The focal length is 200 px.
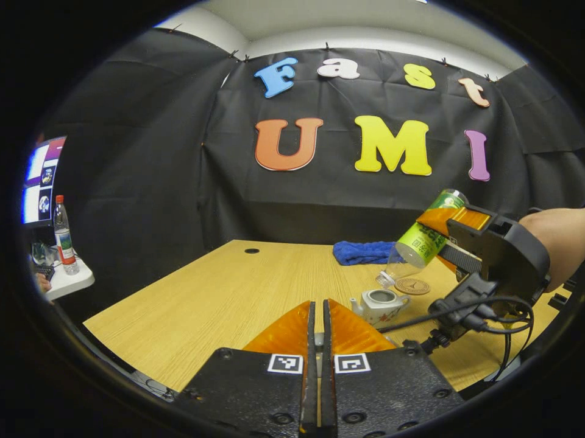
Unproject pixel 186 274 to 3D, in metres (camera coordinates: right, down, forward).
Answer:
(-0.278, 0.157, 0.429)

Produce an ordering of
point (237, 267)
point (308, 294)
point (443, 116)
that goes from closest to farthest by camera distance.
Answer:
point (308, 294) < point (237, 267) < point (443, 116)

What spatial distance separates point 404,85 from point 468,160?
0.545 m

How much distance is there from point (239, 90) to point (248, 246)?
933mm

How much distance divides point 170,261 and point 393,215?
955mm

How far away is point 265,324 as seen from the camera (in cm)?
26.3

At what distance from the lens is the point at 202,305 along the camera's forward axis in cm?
30.3

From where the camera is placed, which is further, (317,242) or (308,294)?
(317,242)

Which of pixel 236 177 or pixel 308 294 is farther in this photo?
pixel 236 177

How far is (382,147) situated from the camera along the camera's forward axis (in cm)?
70.4

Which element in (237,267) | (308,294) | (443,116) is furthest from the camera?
(443,116)

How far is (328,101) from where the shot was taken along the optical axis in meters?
0.761

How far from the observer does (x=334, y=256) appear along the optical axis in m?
0.613

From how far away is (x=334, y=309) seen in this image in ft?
0.413

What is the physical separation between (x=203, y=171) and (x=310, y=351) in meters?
0.937

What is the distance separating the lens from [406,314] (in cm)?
26.0

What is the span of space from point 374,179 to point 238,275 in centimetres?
63.5

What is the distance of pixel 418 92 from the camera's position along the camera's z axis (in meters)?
0.624

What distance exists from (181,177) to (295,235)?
58.7cm

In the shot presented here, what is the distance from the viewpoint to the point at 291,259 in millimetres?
601

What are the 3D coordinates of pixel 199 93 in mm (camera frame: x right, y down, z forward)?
(-517, -738, 730)

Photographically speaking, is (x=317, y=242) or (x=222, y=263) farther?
(x=317, y=242)

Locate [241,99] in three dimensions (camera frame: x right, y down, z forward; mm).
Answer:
(-294, -718, 828)
